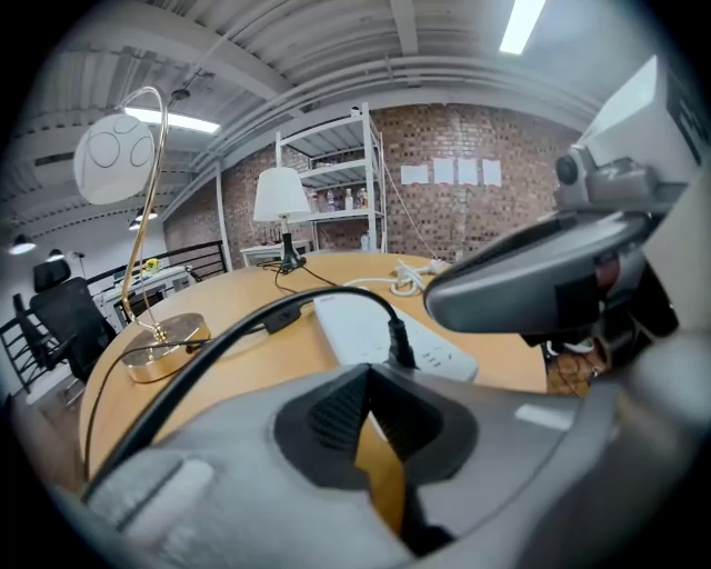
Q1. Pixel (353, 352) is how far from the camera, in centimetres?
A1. 14.0 centimetres

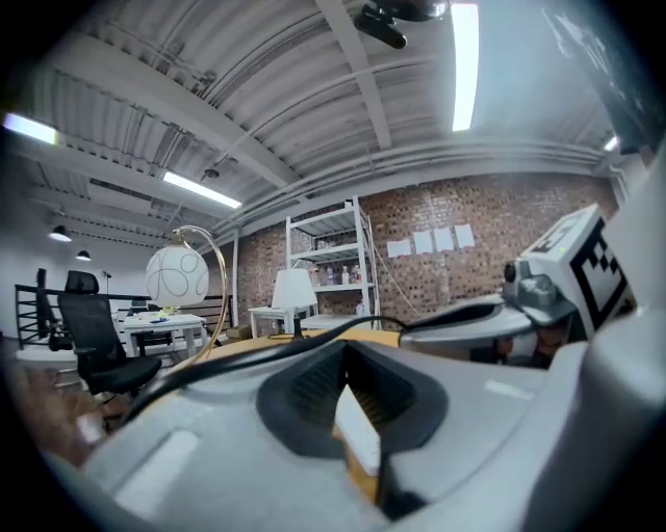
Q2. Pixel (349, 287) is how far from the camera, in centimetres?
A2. 147.8 centimetres

